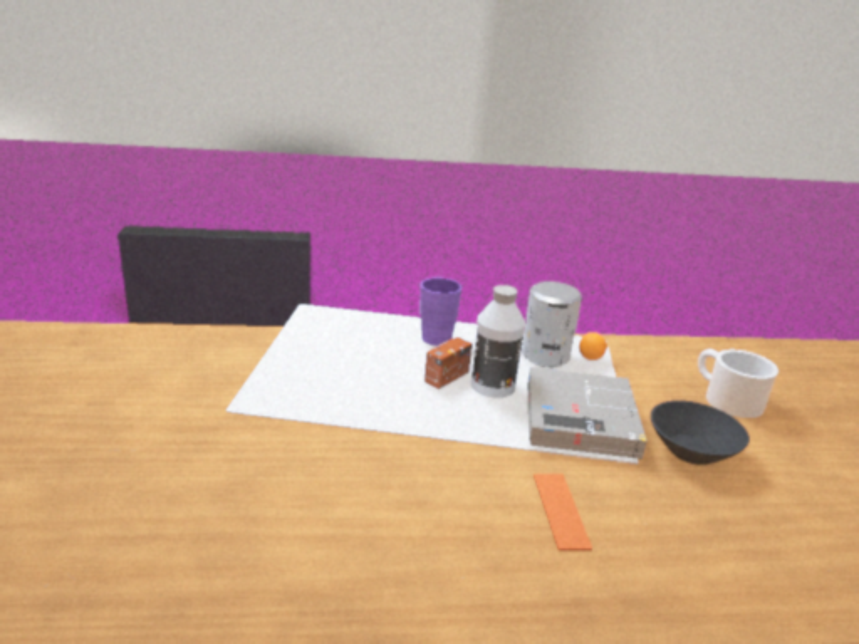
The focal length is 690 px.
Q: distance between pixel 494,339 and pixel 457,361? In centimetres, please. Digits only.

7.8

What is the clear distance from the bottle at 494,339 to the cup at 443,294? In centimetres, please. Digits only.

9.0

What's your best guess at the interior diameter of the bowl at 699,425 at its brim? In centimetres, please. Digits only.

10.9

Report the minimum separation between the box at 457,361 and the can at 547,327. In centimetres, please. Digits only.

9.7

